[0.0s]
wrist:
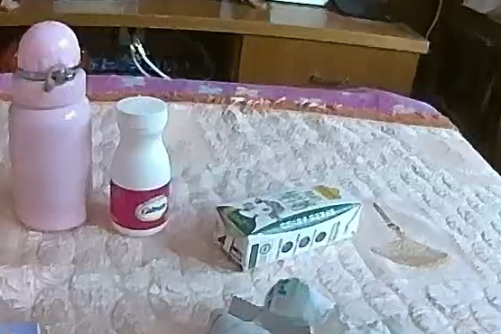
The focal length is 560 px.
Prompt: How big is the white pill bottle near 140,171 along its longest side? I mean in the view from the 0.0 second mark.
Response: 11.1 centimeters

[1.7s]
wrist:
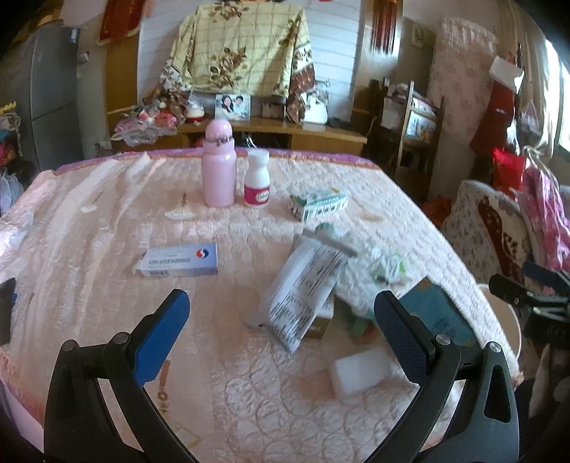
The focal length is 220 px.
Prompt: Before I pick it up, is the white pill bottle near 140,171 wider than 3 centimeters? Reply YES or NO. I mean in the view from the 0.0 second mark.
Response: YES

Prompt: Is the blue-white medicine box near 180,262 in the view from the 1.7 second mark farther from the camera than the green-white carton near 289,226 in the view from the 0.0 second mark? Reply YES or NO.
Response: NO

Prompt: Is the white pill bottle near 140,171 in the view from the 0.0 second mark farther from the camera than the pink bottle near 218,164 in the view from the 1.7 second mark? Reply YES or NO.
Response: YES

